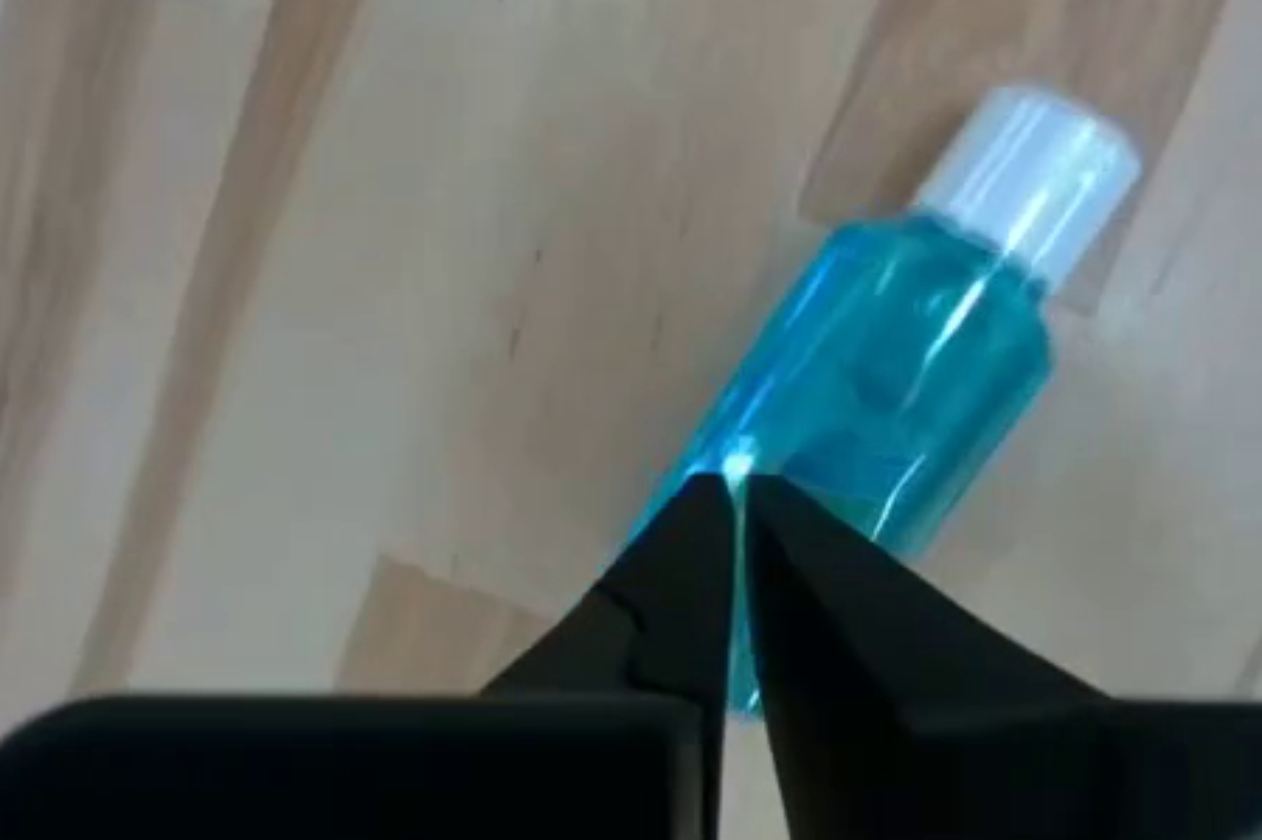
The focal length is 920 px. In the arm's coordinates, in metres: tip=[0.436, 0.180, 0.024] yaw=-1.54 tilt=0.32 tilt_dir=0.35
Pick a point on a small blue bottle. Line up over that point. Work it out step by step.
Small blue bottle: pixel (878, 420)
Going straight down, the gripper lands at: (740, 465)
Offset right in the image ≈ 0.018 m
Offset up in the image ≈ 0.009 m
Image right, in the arm's axes = (cos(yaw), sin(yaw)) = (cos(-1.54), sin(-1.54)) = (0.031, -1.000)
Image up, in the arm's axes = (-sin(yaw), cos(yaw)) = (1.000, 0.031)
Move = offset right × image right + offset up × image up = 0.018 × (0.031, -1.000) + 0.009 × (1.000, 0.031) = (0.010, -0.018) m
New position = tip + move = (0.436, 0.180) + (0.010, -0.018) = (0.446, 0.162) m
Length of the move = √(0.010² + (-0.018)²) = 0.021 m
Lined up before the move (within 0.02 m)? 0.021 ≥ 0.02, so no
